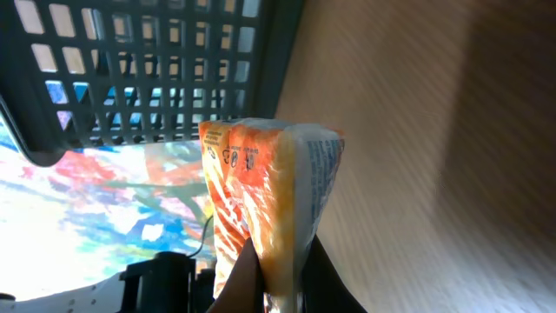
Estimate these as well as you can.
The surface at (x=476, y=53) is at a depth of 10.3 cm.
The distance between the camera and the surface at (x=550, y=109) comes out to 8.1 cm.
The distance between the camera and the surface at (x=511, y=17) comes out to 9.2 cm.
Judging by eye, the surface at (x=233, y=281) is 6.3 cm from the camera.
